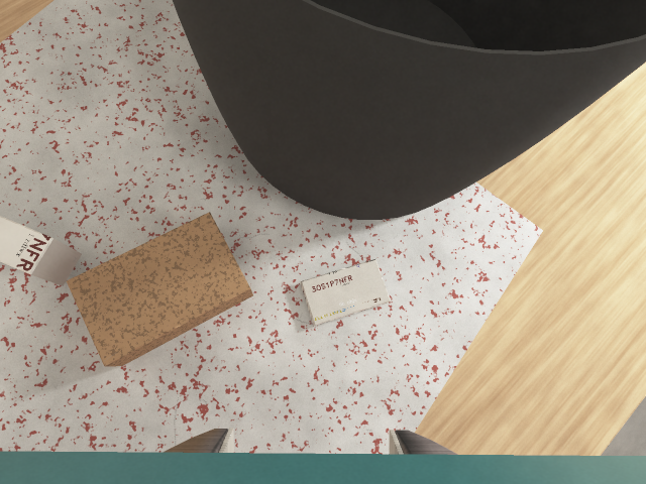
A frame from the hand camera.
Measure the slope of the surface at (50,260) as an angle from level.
About 90°
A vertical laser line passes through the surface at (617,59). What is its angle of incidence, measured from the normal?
About 89°
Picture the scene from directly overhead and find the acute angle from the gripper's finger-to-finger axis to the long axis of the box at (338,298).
About 19°
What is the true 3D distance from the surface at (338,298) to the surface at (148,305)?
About 12.1 centimeters
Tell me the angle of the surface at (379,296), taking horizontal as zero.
About 1°
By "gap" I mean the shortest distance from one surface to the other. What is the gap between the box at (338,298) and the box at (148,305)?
About 3.3 centimeters
